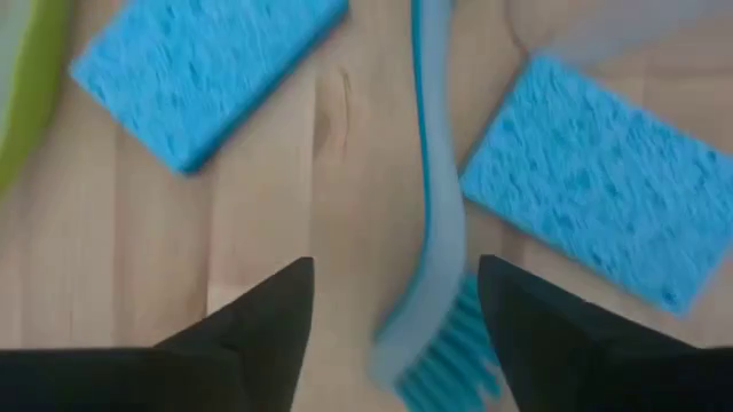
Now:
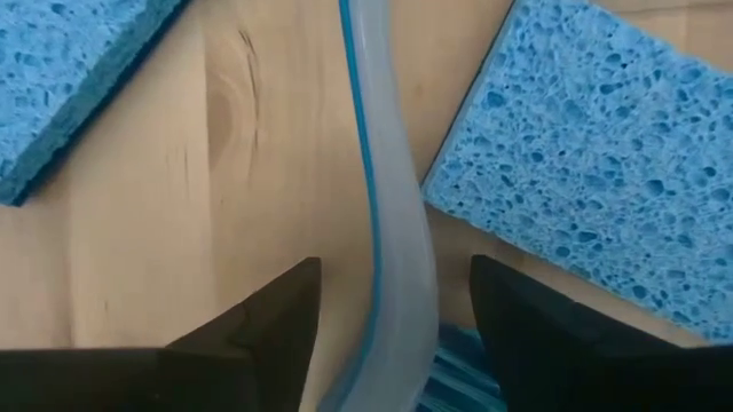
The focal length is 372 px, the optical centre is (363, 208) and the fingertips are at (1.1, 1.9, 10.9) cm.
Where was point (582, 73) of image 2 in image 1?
[566, 115]
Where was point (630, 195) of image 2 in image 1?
[594, 194]
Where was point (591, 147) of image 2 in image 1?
[569, 162]
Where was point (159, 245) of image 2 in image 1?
[274, 208]
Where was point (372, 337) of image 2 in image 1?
[411, 295]
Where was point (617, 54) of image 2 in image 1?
[590, 104]
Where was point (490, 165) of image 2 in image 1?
[502, 169]
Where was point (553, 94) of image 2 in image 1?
[546, 127]
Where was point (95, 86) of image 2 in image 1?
[251, 99]
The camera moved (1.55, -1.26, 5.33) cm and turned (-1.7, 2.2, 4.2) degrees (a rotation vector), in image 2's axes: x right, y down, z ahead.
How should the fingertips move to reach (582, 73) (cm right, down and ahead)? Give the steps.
In image 1: (566, 115)
Lens distortion: small
With the camera's turn undone = (566, 115) rotated by (1.7, -2.2, -4.2) degrees = (542, 91)
Disparity in x = 542 - 582 = -40 px
Pixels from centre = 542 - 363 = 179 px
Depth = (focal length × move right - pixels from centre × move ahead) / disparity = (372 × 1.55 - 179 × 5.33) / (-40) = (576.6 - 954.07) / (-40) = -377.47 / (-40) = 9.4 cm
Right of the camera = (x - centre x) × depth / focal length = (582 - 363) × 9.4 / 372 = 5.5 cm
Down from the camera = (y - centre y) × depth / focal length = (73 - 208) × 9.4 / 372 = -3.4 cm
Offset = (right, down, depth) - fingertips = (5.5, -3.4, 9.4) - (1.1, 1.9, 10.9) = (4.4, -5.3, -1.5) cm
Would the fingertips close on that exact spot? no
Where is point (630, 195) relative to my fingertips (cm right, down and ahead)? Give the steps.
In image 1: (594, 194)
Lens distortion: small
With the camera's turn undone = (594, 194) rotated by (1.7, -2.2, -4.2) degrees = (573, 167)
Disparity in x = 573 - 630 = -57 px
Pixels from centre = 573 - 363 = 210 px
Depth = (focal length × move right - pixels from centre × move ahead) / disparity = (372 × 1.55 - 210 × 5.33) / (-57) = (576.6 - 1119.3) / (-57) = -542.7 / (-57) = 9.5 cm
Right of the camera = (x - centre x) × depth / focal length = (630 - 363) × 9.5 / 372 = 6.8 cm
Down from the camera = (y - centre y) × depth / focal length = (195 - 208) × 9.5 / 372 = -0.3 cm
Offset = (right, down, depth) - fingertips = (6.8, -0.3, 9.5) - (1.1, 1.9, 10.9) = (5.7, -2.2, -1.4) cm
Would the fingertips close on that exact spot? no
